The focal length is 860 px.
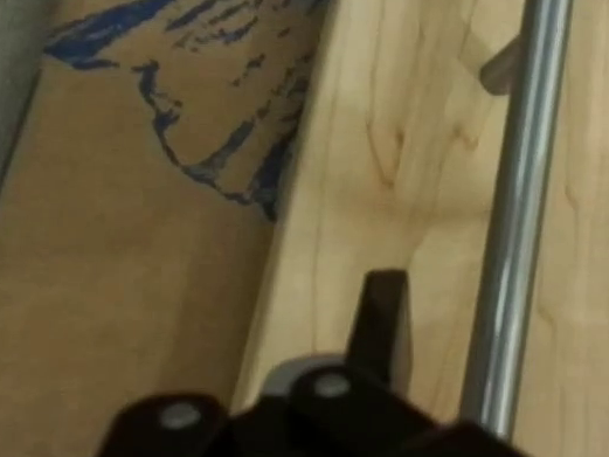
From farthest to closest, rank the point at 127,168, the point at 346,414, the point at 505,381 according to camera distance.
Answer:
the point at 127,168, the point at 505,381, the point at 346,414

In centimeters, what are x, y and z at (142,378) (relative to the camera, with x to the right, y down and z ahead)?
(-3.4, 3.3, 19.8)

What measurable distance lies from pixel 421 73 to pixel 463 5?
0.024 metres

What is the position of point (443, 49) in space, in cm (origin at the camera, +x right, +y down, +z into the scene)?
(3.5, -4.5, 21.4)

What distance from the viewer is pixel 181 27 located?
223 mm

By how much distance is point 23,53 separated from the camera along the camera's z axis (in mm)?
348

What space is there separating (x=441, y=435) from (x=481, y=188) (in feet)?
0.391

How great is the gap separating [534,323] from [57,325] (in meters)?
0.107

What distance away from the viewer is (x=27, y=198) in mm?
206

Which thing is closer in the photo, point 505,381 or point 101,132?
point 505,381

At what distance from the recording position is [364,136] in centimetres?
20.3

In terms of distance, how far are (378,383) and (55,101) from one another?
12.6 centimetres

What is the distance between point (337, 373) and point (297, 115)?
0.114m

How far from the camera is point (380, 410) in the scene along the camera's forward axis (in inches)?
4.36

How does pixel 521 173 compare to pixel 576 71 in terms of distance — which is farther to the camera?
pixel 576 71

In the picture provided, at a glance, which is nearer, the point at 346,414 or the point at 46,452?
the point at 346,414

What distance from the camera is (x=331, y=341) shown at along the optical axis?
190mm

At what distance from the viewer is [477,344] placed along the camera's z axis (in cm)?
16.9

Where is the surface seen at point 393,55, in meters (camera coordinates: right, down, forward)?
(0.022, -0.043, 0.210)

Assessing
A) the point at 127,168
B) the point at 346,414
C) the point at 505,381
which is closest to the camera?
the point at 346,414

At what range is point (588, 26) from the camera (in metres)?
0.227

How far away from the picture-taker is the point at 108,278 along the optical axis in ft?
0.665

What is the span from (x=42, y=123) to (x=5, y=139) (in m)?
0.138
